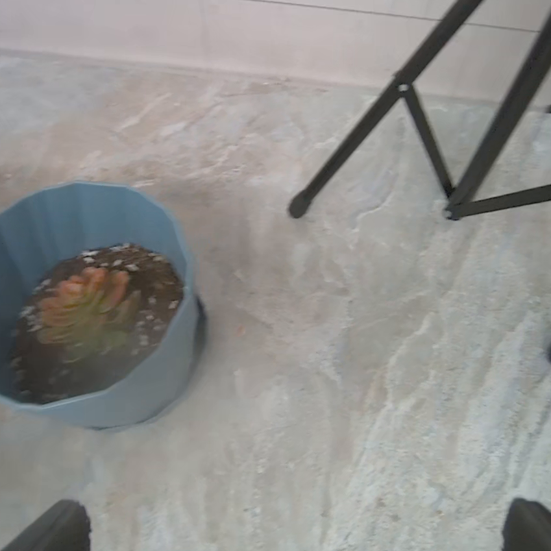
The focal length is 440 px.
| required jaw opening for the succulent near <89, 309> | 71 mm. |
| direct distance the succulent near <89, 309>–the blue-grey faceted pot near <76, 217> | 70 mm. |
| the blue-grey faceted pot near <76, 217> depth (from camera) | 315 mm. |
